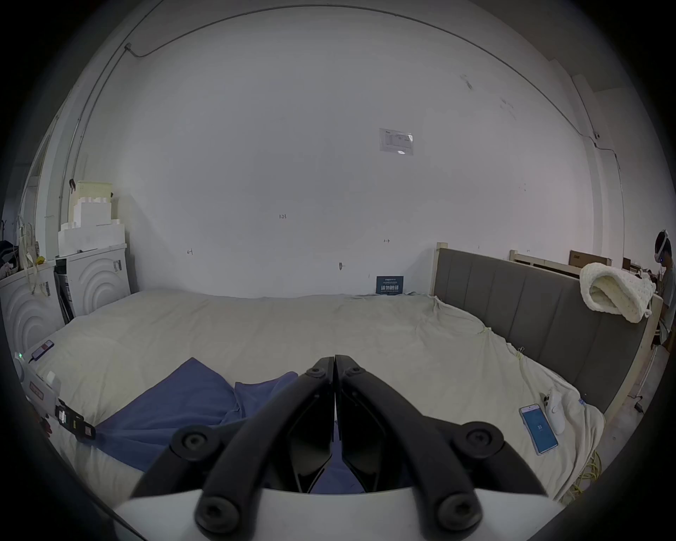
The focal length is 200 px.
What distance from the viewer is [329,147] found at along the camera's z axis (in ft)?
3.387

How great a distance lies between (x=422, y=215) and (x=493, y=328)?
79.1 cm

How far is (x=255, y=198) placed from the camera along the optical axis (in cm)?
105.7

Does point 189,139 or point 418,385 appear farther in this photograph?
point 189,139

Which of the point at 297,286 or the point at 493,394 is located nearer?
the point at 493,394

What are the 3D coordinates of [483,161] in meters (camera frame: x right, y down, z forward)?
(1.094, -0.826, 1.096)

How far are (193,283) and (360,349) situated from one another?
116.3 cm

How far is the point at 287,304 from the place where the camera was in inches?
39.45

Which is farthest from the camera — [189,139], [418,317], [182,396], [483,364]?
[189,139]

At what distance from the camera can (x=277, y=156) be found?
101.7 cm

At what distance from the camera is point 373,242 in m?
1.165

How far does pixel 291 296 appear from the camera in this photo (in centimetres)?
118.3

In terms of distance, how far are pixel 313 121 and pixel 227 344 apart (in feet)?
4.066

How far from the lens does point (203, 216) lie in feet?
3.414

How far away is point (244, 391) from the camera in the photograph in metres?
0.389

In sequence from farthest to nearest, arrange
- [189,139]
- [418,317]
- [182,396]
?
[189,139], [418,317], [182,396]

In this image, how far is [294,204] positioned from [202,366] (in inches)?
36.25

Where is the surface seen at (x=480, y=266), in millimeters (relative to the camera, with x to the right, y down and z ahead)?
(619, -18, 732)

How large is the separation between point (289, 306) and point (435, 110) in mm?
1609

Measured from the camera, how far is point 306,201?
1088mm

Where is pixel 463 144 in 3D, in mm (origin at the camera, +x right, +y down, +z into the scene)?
(893, -905, 1066)

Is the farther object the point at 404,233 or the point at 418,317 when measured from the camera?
the point at 404,233

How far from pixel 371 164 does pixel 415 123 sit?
0.461 meters
